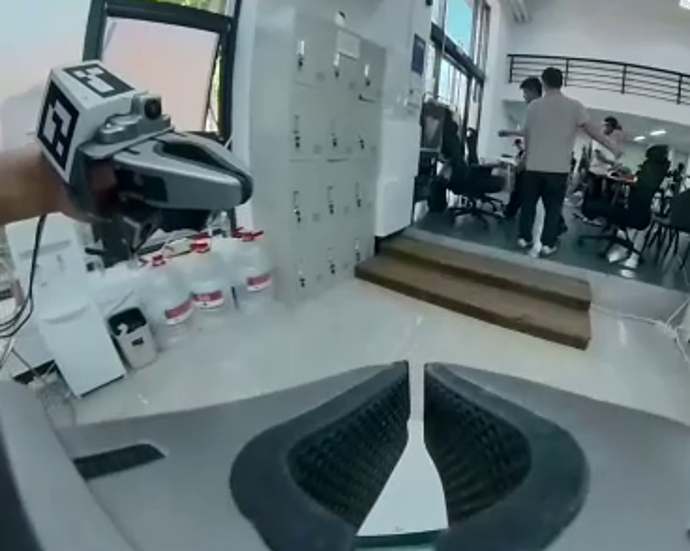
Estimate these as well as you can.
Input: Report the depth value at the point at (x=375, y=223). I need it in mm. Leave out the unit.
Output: 3303
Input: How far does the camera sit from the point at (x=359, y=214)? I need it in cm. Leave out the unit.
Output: 302.5
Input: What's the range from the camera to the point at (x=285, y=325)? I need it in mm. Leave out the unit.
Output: 2481
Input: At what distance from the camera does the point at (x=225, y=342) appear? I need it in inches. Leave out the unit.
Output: 89.1
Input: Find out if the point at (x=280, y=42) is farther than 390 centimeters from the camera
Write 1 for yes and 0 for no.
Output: 0
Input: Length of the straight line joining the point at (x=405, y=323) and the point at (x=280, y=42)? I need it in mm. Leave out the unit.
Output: 2568
